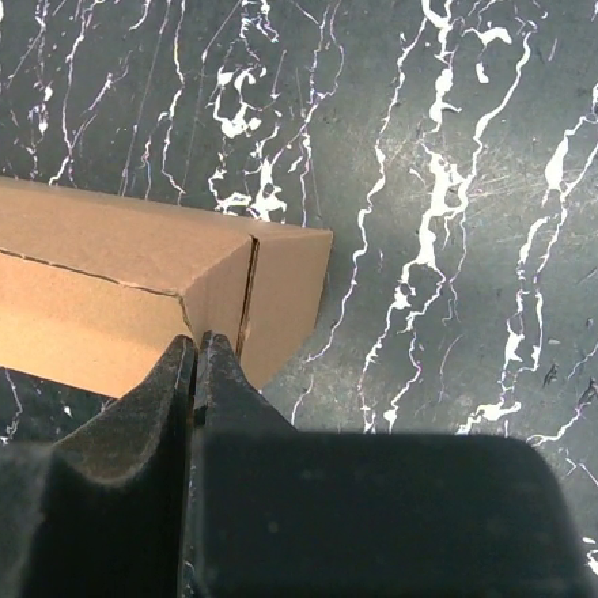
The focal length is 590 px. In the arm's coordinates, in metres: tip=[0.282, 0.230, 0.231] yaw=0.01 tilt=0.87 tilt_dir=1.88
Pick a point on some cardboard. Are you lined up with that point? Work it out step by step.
Cardboard: at (45, 279)
Going straight down, the gripper lands at: (304, 298)
Error right in the image ≈ -0.064 m
Error up in the image ≈ 0.015 m
Image right, in the arm's axes = (cos(yaw), sin(yaw)) = (cos(0.01), sin(0.01)) = (1.000, 0.010)
Image up, in the arm's axes = (-sin(yaw), cos(yaw)) = (-0.010, 1.000)
Move = error right · image right + error up · image up = -0.064 · (1.000, 0.010) + 0.015 · (-0.010, 1.000) = (-0.064, 0.014) m
Goal = tip + move = (0.282, 0.230) + (-0.064, 0.014) = (0.218, 0.244) m
Length of the move = √((-0.064)² + 0.014²) = 0.066 m
Lined up (within 0.02 m)? 0.066 ≥ 0.02, so no
